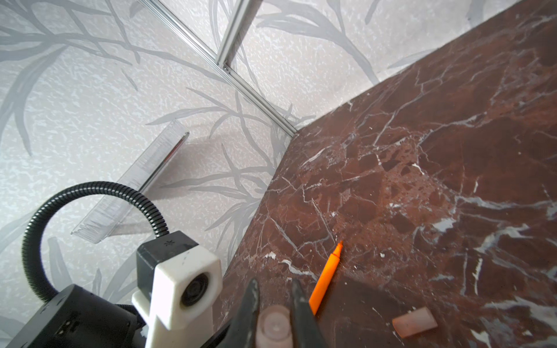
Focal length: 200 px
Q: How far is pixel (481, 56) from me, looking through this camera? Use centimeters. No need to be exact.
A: 31cm.
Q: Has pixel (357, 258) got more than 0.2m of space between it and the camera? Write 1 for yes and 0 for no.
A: 1
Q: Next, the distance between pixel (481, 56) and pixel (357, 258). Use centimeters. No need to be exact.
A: 35cm.
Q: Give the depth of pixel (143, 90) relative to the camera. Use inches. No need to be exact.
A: 25in.
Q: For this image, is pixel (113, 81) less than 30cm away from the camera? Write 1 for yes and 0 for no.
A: 0
